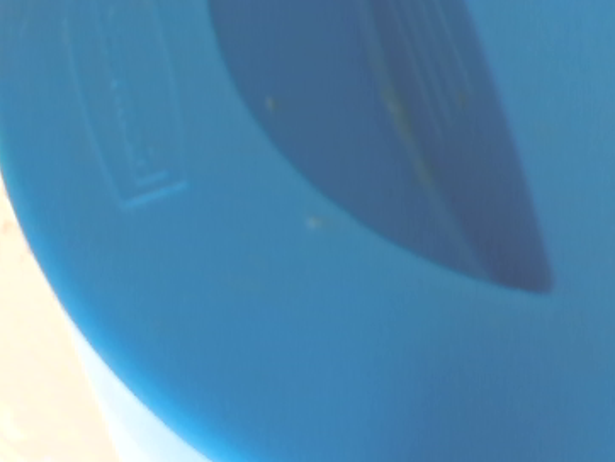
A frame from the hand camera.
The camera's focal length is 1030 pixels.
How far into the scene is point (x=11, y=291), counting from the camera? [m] Estimated at 0.417 metres.
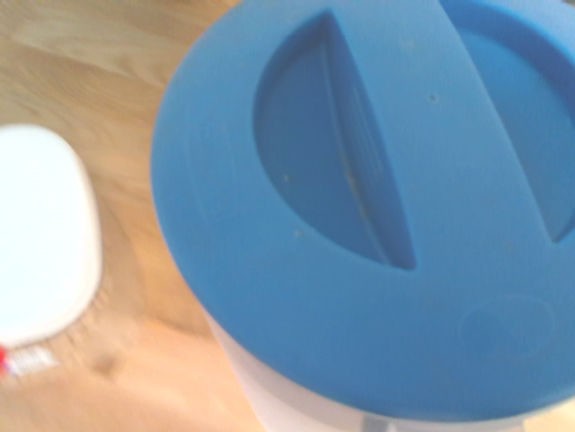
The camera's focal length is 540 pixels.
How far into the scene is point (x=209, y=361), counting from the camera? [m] Estimated at 0.405 metres.
